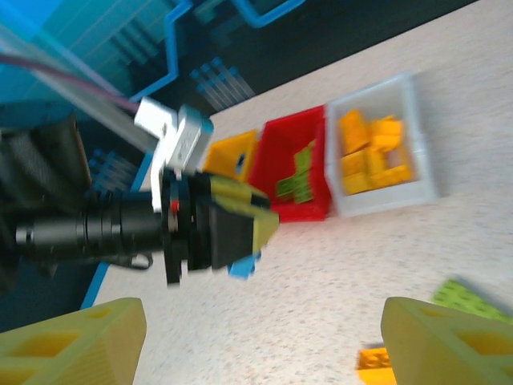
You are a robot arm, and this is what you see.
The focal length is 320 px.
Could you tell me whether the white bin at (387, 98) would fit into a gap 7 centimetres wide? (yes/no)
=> no
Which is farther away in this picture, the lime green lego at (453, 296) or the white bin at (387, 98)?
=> the white bin
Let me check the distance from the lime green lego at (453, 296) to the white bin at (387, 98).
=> 282 millimetres
